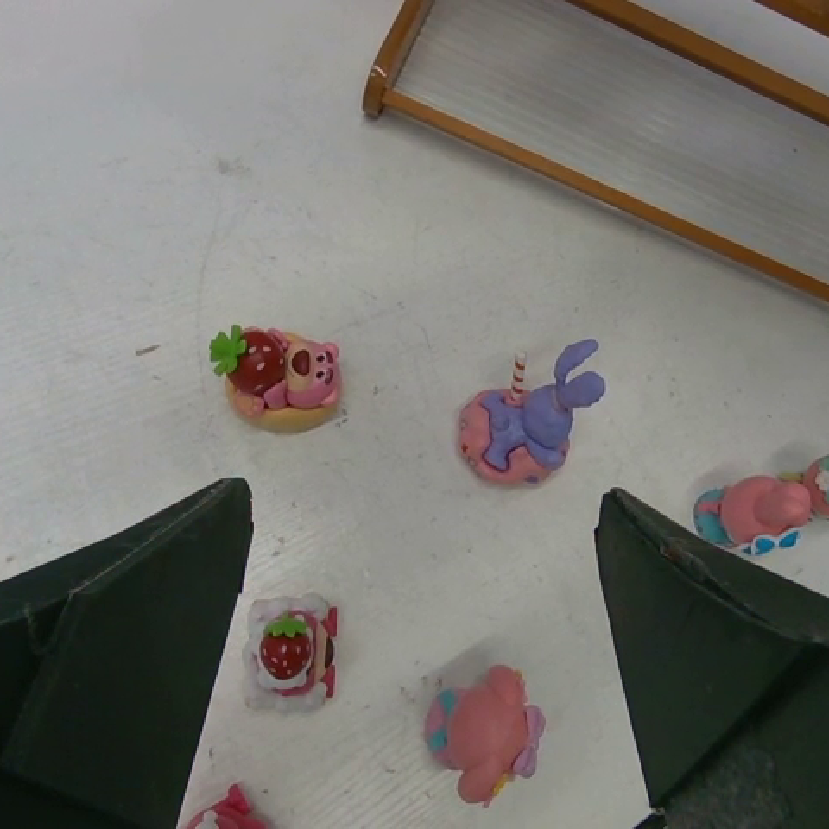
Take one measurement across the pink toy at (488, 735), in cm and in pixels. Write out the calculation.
Actual size ≈ 4.3 cm
Endpoints: (463, 689), (512, 778)
Apparent size = sqrt((512 - 463)^2 + (778 - 689)^2) = 102 px
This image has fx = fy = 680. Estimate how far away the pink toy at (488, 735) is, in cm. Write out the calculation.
Depth = focal length * actual size / apparent size = 680 * 4.3 / 102 = 28.7 cm
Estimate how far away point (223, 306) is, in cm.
38.8
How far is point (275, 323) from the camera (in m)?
0.392
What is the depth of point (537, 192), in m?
0.463
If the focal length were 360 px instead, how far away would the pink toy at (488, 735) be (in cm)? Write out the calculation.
Depth = focal length * actual size / apparent size = 360 * 4.3 / 102 = 15.2 cm
